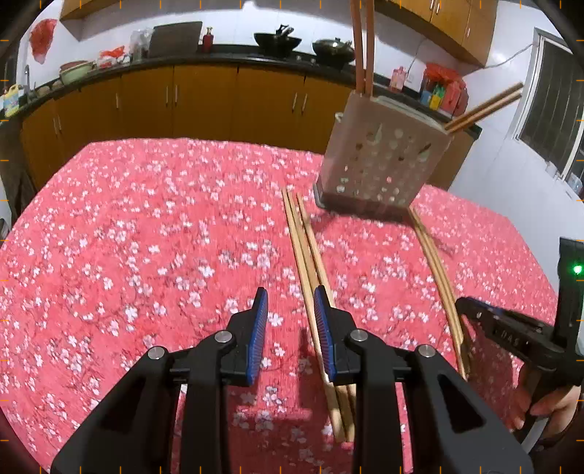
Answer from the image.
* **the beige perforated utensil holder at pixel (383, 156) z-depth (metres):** 0.219
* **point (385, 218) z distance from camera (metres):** 0.286
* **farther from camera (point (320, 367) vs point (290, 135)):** point (290, 135)
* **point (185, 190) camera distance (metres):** 0.243
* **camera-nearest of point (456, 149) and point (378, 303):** point (378, 303)
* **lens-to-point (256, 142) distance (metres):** 1.302
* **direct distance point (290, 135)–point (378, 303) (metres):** 1.310
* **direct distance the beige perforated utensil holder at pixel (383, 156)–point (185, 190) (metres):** 0.228
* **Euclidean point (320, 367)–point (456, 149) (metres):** 2.043
